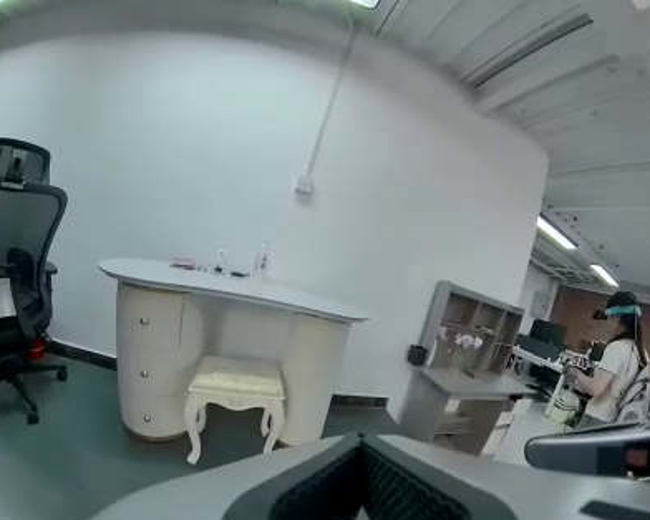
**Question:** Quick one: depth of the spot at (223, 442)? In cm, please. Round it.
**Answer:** About 94cm.

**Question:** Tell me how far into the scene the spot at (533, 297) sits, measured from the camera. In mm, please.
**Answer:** About 4344mm.

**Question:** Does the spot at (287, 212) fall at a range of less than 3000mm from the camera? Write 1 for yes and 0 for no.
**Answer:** 1

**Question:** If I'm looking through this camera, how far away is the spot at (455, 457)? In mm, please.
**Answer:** About 66mm.

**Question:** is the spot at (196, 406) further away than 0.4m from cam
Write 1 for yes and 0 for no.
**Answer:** 1

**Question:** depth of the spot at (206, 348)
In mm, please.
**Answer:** About 1336mm.

